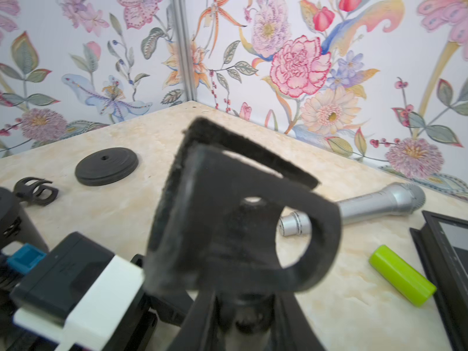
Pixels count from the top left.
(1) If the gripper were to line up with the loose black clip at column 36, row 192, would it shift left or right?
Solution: left
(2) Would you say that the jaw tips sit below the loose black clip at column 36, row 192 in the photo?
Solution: yes
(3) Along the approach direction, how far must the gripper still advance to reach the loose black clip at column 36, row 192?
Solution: 0.220 meters
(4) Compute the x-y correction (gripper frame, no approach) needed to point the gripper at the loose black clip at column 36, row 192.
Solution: left: 0.362 meters and down: 0.098 meters
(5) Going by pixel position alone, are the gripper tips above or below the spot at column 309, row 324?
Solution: above
